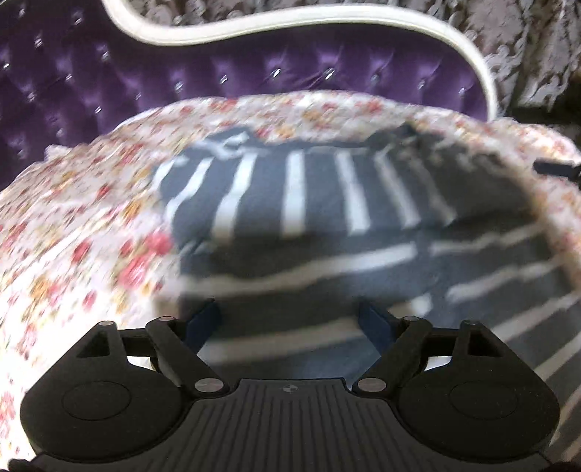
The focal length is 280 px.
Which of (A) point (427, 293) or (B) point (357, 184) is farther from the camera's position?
(B) point (357, 184)

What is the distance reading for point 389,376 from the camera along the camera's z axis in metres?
0.063

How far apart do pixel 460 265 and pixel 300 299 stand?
11.1 cm

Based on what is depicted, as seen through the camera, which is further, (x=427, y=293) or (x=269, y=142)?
(x=269, y=142)

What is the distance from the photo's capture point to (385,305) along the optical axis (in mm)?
144

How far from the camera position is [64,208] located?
0.784ft

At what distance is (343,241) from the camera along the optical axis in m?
0.173

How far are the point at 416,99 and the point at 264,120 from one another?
0.990 feet

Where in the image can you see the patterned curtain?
(533, 50)

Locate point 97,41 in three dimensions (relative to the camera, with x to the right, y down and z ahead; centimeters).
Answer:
(-38.3, -39.2, 34.0)

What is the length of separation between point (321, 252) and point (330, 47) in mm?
408

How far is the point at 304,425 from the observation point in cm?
4.7

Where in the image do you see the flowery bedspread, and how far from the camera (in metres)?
(78, 223), 0.213 metres

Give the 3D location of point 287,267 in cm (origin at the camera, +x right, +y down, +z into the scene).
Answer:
(-0.2, 1.9, 16.1)

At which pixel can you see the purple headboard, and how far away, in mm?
(226, 76), 432 mm

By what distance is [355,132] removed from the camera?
33.1cm

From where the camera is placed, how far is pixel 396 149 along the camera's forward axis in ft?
0.883

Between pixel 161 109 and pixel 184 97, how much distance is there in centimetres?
5.1

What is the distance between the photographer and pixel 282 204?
0.602 feet
